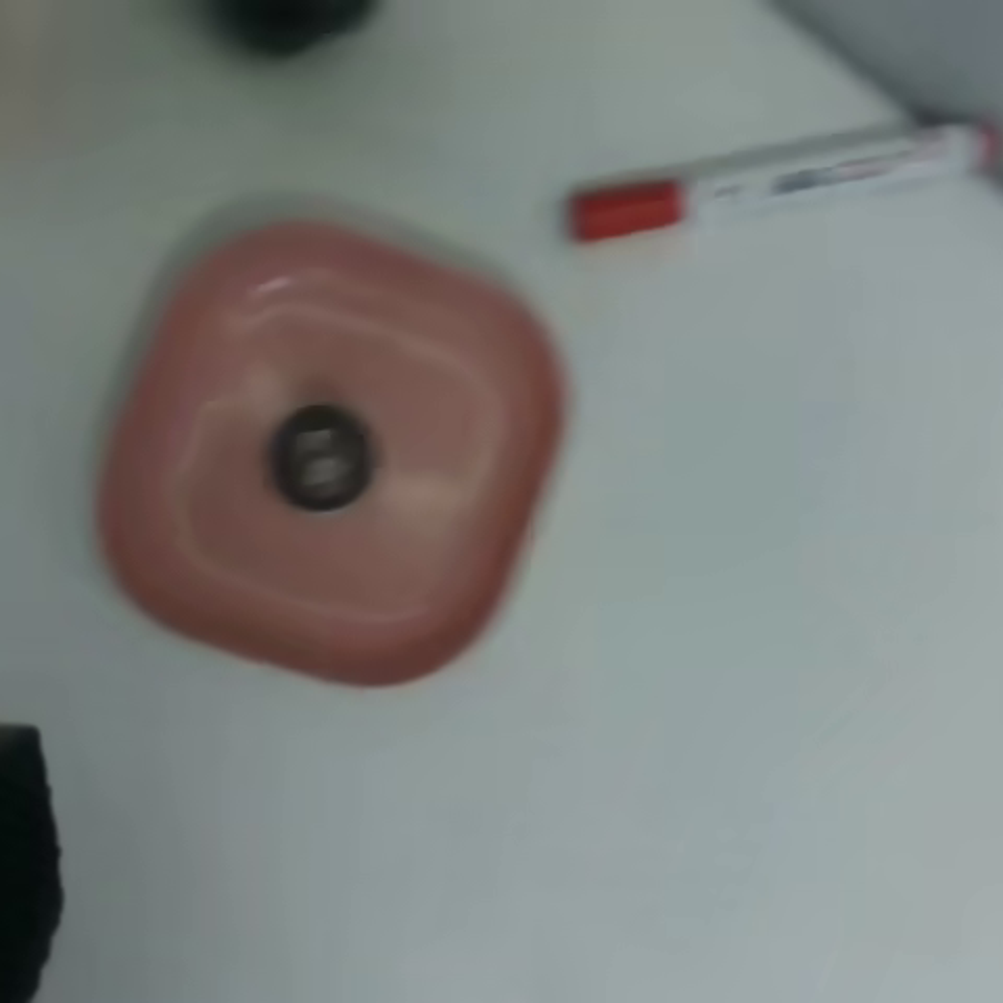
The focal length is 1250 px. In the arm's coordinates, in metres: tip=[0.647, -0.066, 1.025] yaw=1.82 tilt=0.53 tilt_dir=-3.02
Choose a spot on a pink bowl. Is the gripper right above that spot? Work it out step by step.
Pink bowl: at (343, 418)
Going straight down, the gripper lands at: (472, 727)
Offset right in the picture ≈ -0.040 m
Offset up in the picture ≈ 0.097 m
Picture right, in the arm's axes = (cos(yaw), sin(yaw)) = (cos(1.82), sin(1.82)) = (-0.247, 0.969)
Picture up, in the arm's axes = (-sin(yaw), cos(yaw)) = (-0.969, -0.247)
Move = offset right * picture right + offset up * picture up = -0.040 * (-0.247, 0.969) + 0.097 * (-0.969, -0.247) = (-0.084, -0.063) m
Target = tip + move = (0.647, -0.066) + (-0.084, -0.063) = (0.563, -0.129) m
Distance to move = sqrt((-0.084)^2 + (-0.063)^2) = 0.105 m
Lined up (within 0.02 m)? 0.105 >= 0.02, so no
